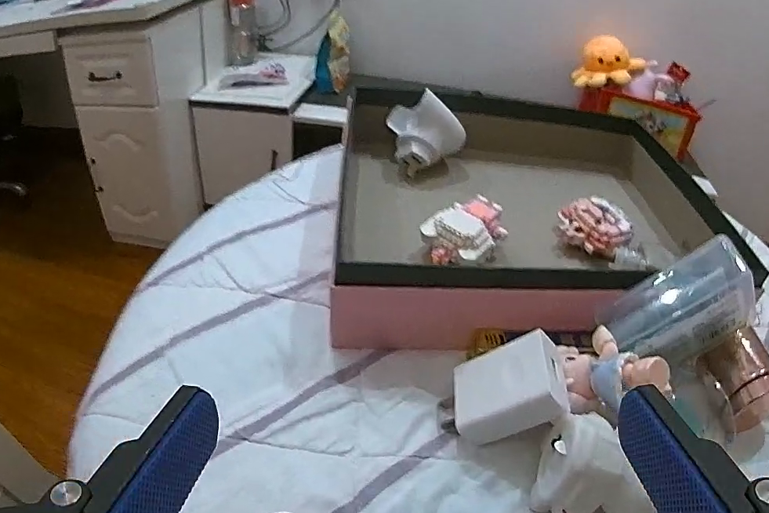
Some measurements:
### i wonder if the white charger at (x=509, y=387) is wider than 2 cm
Yes

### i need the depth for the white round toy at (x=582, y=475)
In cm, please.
Estimated at 16.8 cm.

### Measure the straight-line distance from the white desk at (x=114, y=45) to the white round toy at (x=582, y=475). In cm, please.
Looks like 121.8 cm.

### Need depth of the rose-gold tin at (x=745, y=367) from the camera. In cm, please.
Roughly 22.6 cm.

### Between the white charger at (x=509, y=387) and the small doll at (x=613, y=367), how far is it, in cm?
It comes to 4.9 cm.

